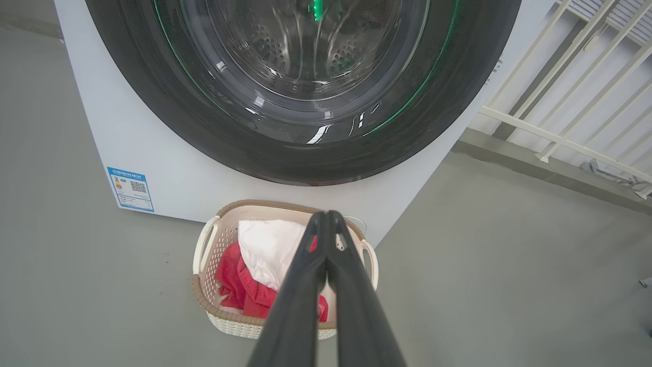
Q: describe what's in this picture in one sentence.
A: a dark gripper reaches over a laundry basket holding red and white clothes, which sits on a grey floor in front of a white front-loading washing machine.
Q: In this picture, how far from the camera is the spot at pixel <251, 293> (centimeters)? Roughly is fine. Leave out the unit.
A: 39
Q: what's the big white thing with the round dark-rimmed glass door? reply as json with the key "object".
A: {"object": "washing machine"}
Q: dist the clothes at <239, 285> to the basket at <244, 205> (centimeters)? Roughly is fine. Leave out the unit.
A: 14
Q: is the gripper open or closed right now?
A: it looks closed
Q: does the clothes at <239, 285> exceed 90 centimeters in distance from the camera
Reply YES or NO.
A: NO
